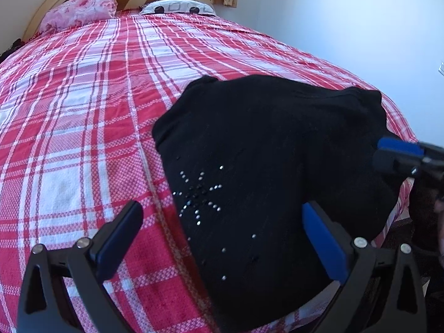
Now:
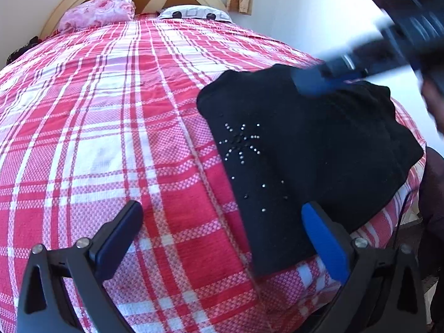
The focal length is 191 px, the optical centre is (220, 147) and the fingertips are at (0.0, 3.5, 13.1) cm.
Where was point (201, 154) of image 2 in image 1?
[159, 190]
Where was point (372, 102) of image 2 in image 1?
[361, 114]
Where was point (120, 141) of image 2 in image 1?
[79, 175]
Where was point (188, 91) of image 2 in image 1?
[152, 106]
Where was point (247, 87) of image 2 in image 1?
[211, 114]
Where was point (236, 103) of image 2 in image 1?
[195, 140]
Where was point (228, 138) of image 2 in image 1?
[183, 191]
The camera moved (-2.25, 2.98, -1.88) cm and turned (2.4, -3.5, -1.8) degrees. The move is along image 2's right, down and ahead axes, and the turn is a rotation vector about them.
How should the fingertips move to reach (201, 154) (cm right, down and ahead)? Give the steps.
In image 1: (159, 190)
Lens distortion: small
With the camera's turn undone = (159, 190) rotated by (-2.4, 3.5, 1.8) degrees = (170, 196)
Shift in y = 196 - 154 = 42 px
Pixels from centre = 196 - 147 = 49 px
Depth = (focal length * move down - pixels from centre * move ahead) / shift = (191 * 2.98 - 49 * (-1.88)) / 42 = (569.18 - (-92.12)) / 42 = 661.3 / 42 = 15.7 cm
Right of the camera = (x - centre x) * depth / focal length = (201 - 220) * 15.7 / 191 = -1.6 cm
Down from the camera = (y - centre y) * depth / focal length = (154 - 147) * 15.7 / 191 = 0.6 cm
Offset = (right, down, depth) - fingertips = (-1.6, 0.6, 15.7) - (0.0, 3.5, 13.1) = (-1.6, -2.9, 2.6) cm
Between the fingers? no
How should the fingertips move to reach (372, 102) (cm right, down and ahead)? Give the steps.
In image 1: (361, 114)
Lens distortion: too large to triangulate
Depth by eye: about 16.1 cm
Right of the camera: about 17.4 cm
Down from the camera: about -5.2 cm
Offset = (right, down, depth) - fingertips = (17.4, -5.2, 16.1) - (0.0, 3.5, 13.1) = (17.4, -8.7, 3.0) cm
Between the fingers? no
